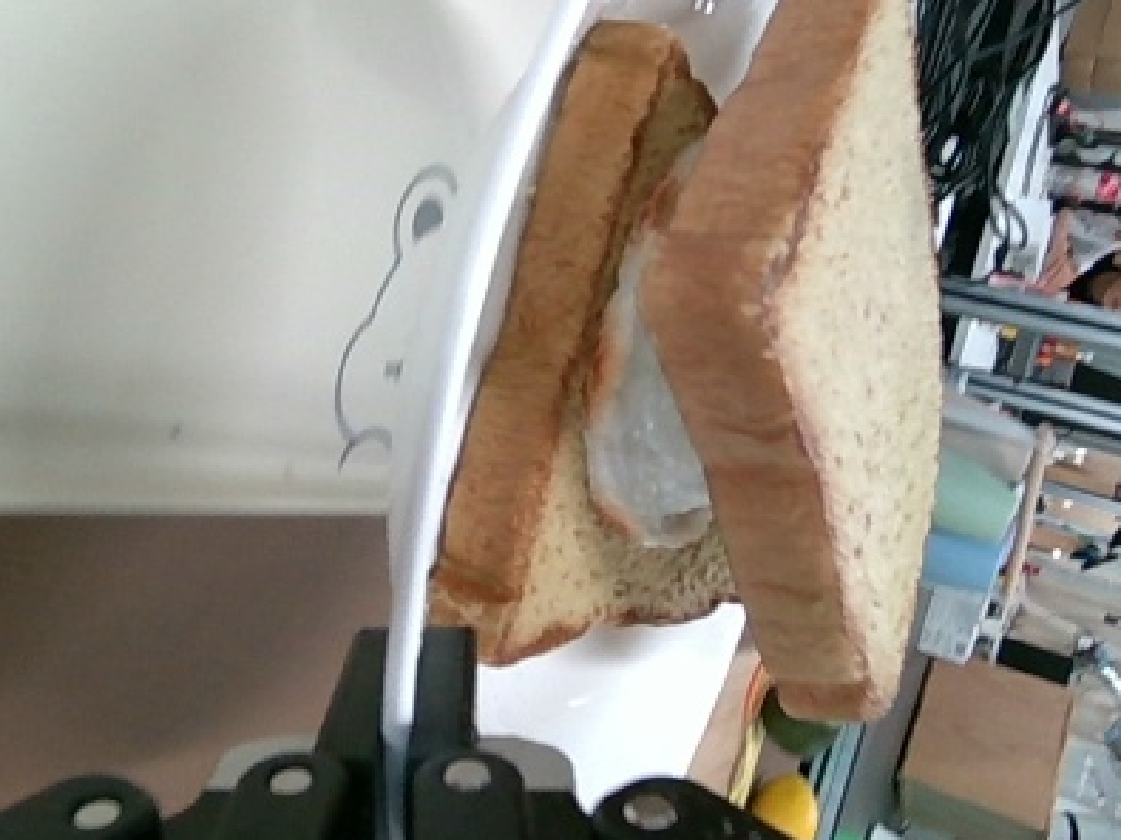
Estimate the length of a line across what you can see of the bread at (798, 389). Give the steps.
Actual span ≈ 12.3 cm
Endpoints: (767, 32), (828, 716)
Span in pixels = √((828 − 767)² + (716 − 32)²) = 687 px
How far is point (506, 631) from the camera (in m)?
0.180
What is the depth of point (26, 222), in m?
0.228
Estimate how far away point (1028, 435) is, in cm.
108.7
